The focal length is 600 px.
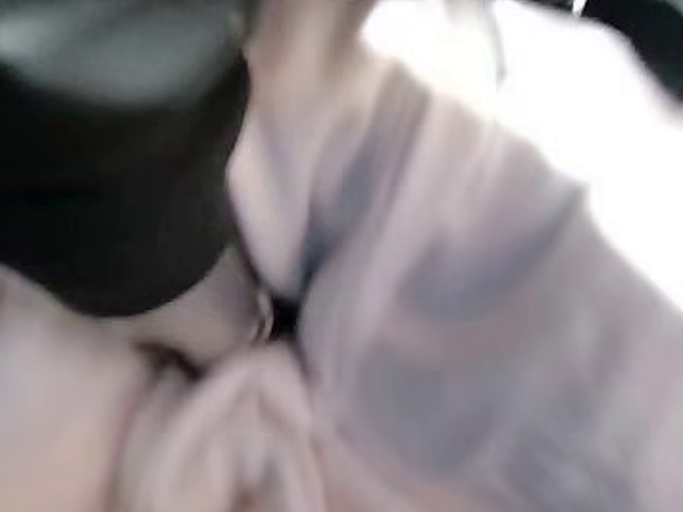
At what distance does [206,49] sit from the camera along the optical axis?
0.209 ft

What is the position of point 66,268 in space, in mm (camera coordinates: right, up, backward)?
(-35, -2, -76)

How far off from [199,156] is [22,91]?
21 millimetres

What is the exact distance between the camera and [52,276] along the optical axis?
7.7 cm

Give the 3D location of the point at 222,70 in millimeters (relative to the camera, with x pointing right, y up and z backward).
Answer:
(-13, 20, -66)

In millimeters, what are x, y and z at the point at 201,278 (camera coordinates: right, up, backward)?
(-22, -3, -93)

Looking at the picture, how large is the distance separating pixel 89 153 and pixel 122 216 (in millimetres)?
12

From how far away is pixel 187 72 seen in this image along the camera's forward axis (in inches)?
2.45

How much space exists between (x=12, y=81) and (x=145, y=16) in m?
0.014

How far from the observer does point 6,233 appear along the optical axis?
71mm

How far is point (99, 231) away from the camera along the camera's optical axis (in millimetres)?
73

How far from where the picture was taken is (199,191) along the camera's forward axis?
76 mm

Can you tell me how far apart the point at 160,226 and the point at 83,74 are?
0.077 ft

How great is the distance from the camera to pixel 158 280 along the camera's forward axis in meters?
0.081

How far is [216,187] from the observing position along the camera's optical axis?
78 mm

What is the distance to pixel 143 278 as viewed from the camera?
80 millimetres
